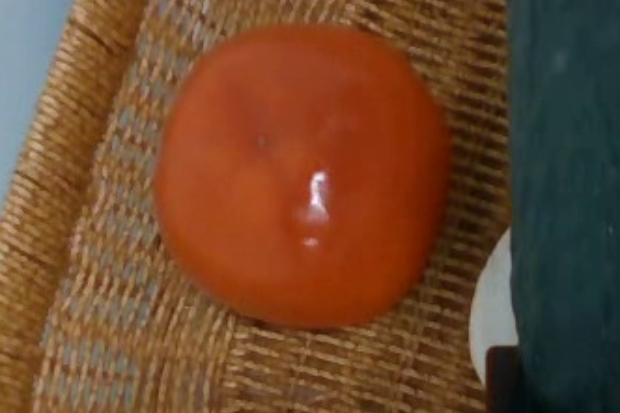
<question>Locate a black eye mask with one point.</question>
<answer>no black eye mask in view</answer>
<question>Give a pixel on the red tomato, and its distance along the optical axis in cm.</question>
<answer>305,174, 30 centimetres</answer>
